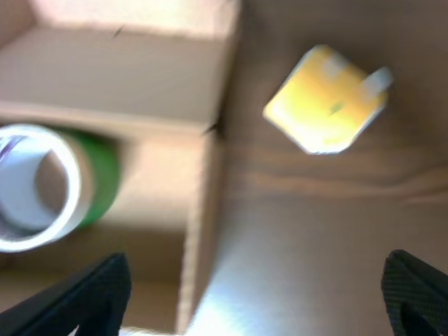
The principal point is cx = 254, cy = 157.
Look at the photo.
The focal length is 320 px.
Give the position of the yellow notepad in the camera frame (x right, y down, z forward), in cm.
(6.9, -5.2, 29.7)
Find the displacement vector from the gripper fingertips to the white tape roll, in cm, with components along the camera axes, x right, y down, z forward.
(-19.7, 1.8, 16.2)
